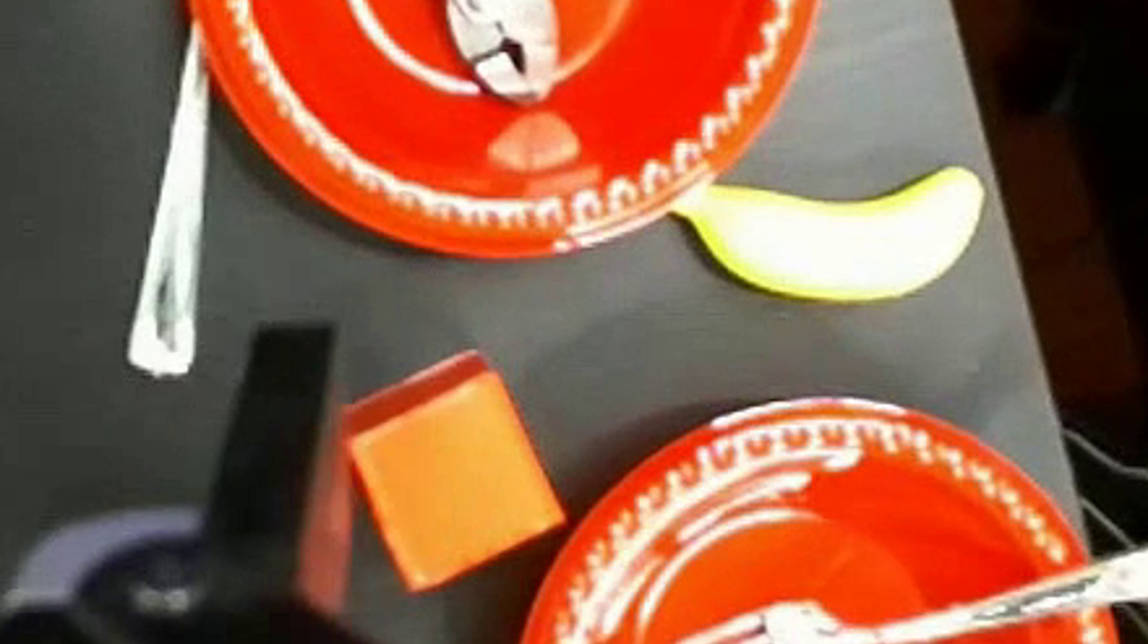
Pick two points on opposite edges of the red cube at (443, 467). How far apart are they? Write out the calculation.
Real span ~ 5.7 cm
Endpoints: (401, 381), (490, 561)
Span in pixels = sqrt((490 - 401)**2 + (561 - 381)**2) = 201 px
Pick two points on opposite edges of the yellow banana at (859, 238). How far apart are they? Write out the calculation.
Real span ~ 8.4 cm
Endpoints: (702, 249), (976, 231)
Span in pixels = sqrt((976 - 702)**2 + (249 - 231)**2) = 275 px
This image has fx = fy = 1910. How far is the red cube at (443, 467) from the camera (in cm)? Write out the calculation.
Depth = focal length * real span / span in pixels = 1910 * 5.7 / 201 = 54.2 cm
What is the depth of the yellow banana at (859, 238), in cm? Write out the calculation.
Depth = focal length * real span / span in pixels = 1910 * 8.4 / 275 = 58.3 cm
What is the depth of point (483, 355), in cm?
58.7
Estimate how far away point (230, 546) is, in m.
0.12
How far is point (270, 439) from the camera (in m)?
0.14
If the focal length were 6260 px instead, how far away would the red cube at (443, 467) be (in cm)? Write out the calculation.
Depth = focal length * real span / span in pixels = 6260 * 5.7 / 201 = 177.5 cm
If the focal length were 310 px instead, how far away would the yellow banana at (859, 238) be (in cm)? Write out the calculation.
Depth = focal length * real span / span in pixels = 310 * 8.4 / 275 = 9.5 cm
